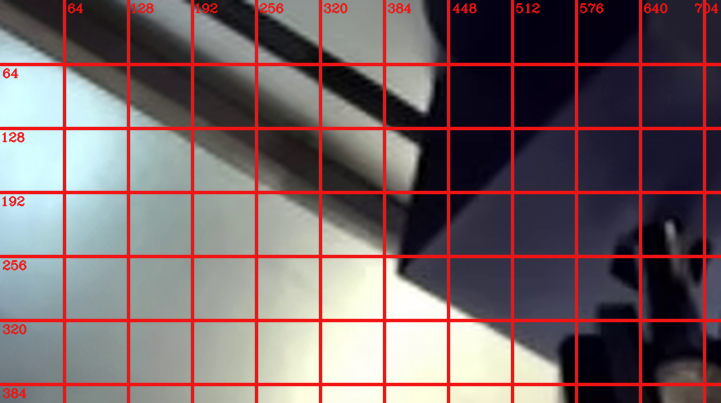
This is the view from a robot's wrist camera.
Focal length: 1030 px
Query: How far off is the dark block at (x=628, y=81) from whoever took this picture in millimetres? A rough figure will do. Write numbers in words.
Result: One hundred sixty-eight millimetres
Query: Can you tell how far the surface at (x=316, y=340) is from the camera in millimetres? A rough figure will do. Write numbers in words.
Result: Three hundred five millimetres
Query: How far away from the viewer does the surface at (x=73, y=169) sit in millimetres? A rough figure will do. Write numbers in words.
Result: Two hundred seventy-five millimetres
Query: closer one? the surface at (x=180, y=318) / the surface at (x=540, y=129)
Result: The surface at (x=540, y=129)
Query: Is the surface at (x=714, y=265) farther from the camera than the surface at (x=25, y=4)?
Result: No
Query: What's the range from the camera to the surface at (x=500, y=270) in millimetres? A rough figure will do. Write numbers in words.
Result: One hundred ninety-eight millimetres
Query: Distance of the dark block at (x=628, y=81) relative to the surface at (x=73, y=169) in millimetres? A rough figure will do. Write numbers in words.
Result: One hundred sixty-four millimetres
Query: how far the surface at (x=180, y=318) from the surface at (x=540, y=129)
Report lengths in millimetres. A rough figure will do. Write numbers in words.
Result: One hundred sixty-two millimetres
